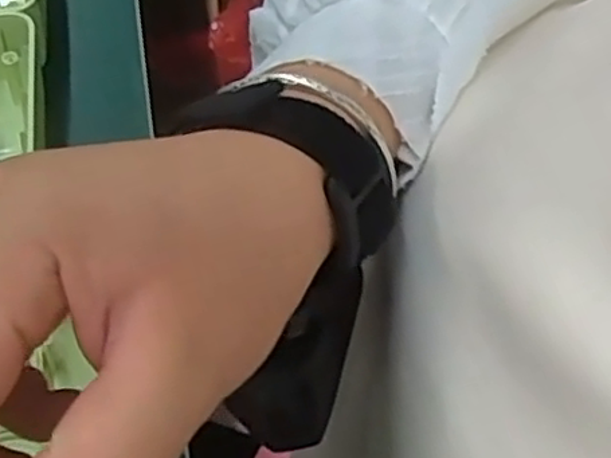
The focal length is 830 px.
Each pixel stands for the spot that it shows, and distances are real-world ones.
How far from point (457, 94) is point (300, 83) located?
0.169 ft

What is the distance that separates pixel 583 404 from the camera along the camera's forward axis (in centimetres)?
19.9

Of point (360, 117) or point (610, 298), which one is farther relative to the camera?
point (360, 117)

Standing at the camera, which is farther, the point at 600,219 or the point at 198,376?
the point at 600,219

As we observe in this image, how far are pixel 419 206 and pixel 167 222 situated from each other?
95mm

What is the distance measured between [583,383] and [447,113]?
0.10 m

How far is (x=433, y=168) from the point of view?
251 millimetres

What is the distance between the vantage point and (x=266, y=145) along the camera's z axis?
0.22 meters

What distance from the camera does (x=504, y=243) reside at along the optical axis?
22.1 centimetres

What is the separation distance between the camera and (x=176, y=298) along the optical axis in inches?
7.00

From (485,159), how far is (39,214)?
0.402 feet

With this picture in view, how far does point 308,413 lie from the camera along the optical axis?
24.5cm

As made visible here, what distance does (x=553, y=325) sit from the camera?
208mm

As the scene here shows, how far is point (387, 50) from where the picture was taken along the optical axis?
10.24 inches

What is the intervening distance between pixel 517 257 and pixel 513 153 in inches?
1.10

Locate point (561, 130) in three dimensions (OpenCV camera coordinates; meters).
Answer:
(0.065, -0.025, 0.216)

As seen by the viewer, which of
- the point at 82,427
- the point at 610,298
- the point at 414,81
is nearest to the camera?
the point at 82,427

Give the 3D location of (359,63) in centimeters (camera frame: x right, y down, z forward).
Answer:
(1.6, -5.1, 25.2)

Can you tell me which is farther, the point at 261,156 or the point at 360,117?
the point at 360,117

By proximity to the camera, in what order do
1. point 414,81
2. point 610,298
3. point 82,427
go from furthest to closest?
point 414,81 > point 610,298 > point 82,427

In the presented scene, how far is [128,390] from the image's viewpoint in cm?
17.3

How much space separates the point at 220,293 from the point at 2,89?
27.3cm

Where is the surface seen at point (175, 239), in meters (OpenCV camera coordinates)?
(-0.028, 0.002, 0.179)
